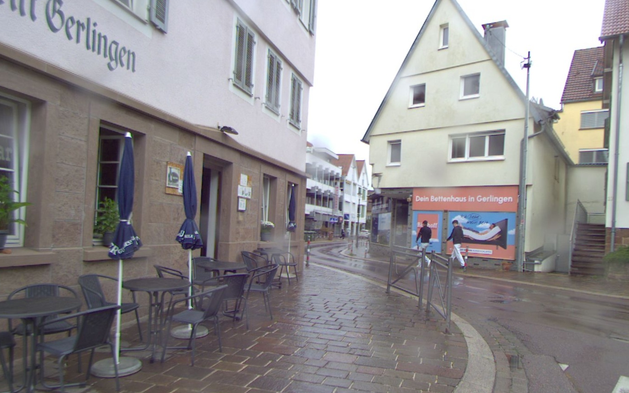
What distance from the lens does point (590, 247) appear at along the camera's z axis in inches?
630

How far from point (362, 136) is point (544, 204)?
9.10 meters

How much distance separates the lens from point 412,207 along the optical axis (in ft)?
68.1

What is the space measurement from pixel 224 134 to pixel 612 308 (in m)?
12.9

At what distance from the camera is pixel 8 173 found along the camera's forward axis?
473 cm

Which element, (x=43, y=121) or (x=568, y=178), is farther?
(x=568, y=178)

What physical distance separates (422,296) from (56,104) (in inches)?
280

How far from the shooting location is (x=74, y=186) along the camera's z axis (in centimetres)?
516

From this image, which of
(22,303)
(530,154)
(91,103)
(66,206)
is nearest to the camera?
(22,303)

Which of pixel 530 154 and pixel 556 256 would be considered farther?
pixel 556 256

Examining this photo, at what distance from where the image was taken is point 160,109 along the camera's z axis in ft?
21.9

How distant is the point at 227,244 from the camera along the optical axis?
8.60 m

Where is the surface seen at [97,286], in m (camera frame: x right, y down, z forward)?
(-2.60, 1.05, 5.49)

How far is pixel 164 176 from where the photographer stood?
265 inches

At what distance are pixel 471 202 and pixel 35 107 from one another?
55.3 feet

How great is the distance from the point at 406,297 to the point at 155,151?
528cm

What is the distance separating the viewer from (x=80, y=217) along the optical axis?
5217mm

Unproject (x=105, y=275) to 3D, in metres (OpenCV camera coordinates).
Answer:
(-2.53, 0.92, 5.56)

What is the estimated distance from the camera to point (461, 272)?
1563 centimetres

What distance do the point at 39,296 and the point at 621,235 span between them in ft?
57.0

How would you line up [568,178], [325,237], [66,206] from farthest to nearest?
[325,237] → [568,178] → [66,206]

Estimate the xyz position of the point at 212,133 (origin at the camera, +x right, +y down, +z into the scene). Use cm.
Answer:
(-172, -102, 786)

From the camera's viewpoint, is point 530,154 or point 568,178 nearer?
point 530,154
